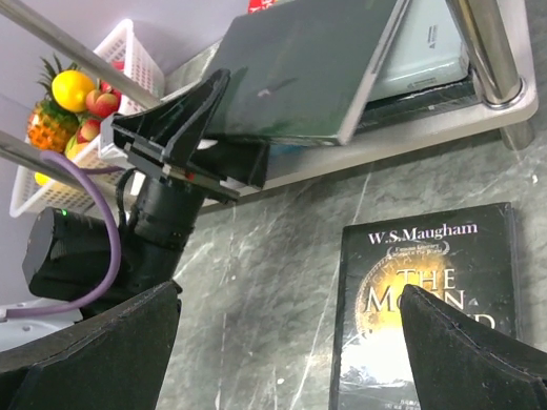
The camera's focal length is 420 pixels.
Query: Give the horizontal offset in the image from the fingertips to the cover located at 302,59.
Result: right 0.1 in
Query: Looking at the image, is the black book located at 457,253 situated on the gripper's left or right?
1) right
2) left
Result: 1
Query: What distance along the pointing axis separates the jaws from the black book located at 457,253?
1) 1.8 in
2) 4.9 in
3) 8.1 in
4) 2.9 in
Result: 2
Query: What's the approach distance from the fingertips to the cover located at 302,59?
1) 3.7 in
2) 10.1 in
3) 6.1 in
Result: 2
